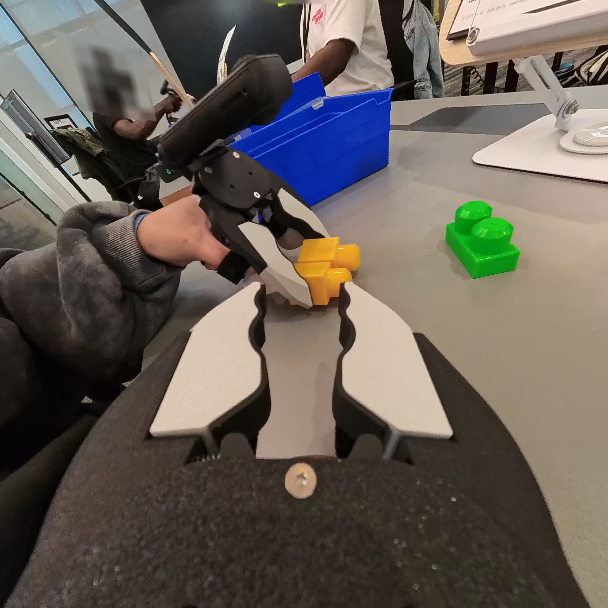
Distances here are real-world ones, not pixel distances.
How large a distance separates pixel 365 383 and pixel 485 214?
21.7 centimetres

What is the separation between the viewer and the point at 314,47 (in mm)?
1062

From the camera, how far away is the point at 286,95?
0.17 metres

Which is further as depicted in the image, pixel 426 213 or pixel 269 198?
pixel 426 213

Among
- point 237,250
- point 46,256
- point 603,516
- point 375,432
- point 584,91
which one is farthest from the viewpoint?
point 584,91

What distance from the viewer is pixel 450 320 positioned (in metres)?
0.20

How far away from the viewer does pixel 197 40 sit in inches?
111.99

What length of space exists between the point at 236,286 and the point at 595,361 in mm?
318

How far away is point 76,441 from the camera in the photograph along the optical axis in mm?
237

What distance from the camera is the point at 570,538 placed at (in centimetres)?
10.6

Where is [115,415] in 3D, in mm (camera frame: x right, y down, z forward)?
(-48, 28, 64)

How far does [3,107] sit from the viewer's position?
130.4cm

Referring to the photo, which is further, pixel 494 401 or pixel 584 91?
pixel 584 91

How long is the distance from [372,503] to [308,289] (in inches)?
7.36

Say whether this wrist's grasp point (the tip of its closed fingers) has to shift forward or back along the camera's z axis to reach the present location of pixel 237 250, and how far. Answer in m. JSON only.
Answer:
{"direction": "forward", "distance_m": 0.059}

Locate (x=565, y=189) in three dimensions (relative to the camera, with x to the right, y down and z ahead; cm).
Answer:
(26.3, -11.5, 25.7)

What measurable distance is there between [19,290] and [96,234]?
0.285ft

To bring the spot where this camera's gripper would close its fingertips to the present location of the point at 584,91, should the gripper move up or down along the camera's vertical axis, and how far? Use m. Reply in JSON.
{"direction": "up", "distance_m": 0.320}

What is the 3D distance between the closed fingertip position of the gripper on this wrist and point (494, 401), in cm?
13.1

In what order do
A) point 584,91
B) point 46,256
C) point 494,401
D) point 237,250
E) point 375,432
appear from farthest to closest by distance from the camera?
point 584,91 > point 46,256 > point 237,250 > point 494,401 > point 375,432

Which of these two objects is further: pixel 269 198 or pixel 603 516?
pixel 269 198

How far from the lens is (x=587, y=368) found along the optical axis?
0.479 ft

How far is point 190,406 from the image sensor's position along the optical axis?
0.219 ft

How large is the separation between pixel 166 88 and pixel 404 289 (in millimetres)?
2206

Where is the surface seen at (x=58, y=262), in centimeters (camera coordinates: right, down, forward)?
(-22.1, -3.7, 23.0)

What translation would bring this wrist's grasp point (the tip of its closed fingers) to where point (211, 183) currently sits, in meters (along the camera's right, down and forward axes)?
(-0.072, -0.085, 0.057)

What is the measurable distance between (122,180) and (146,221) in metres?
2.42
